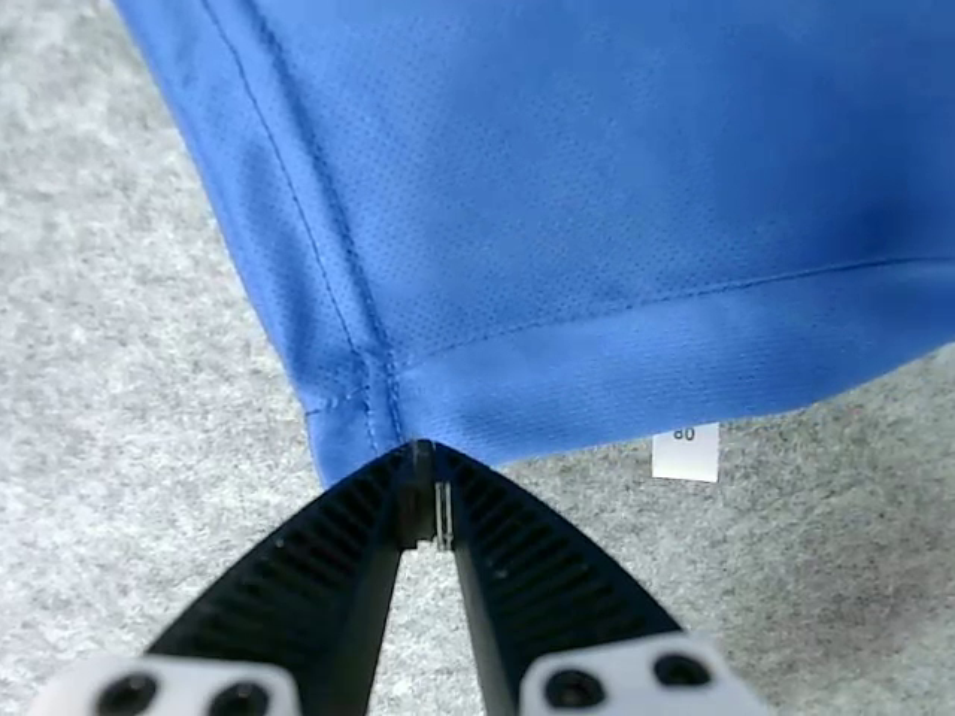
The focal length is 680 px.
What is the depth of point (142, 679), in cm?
7.2
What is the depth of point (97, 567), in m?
0.174
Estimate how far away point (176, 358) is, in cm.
14.5
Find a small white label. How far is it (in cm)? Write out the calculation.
Pixel: (687, 452)
Opposite edges: (651, 453), (719, 453)
Size in pixels = 719 − 651 = 68 px
Real size ≈ 1.6 cm
Depth = focal length × real size / size in pixels = 680 × 1.6 / 68 = 16.0 cm
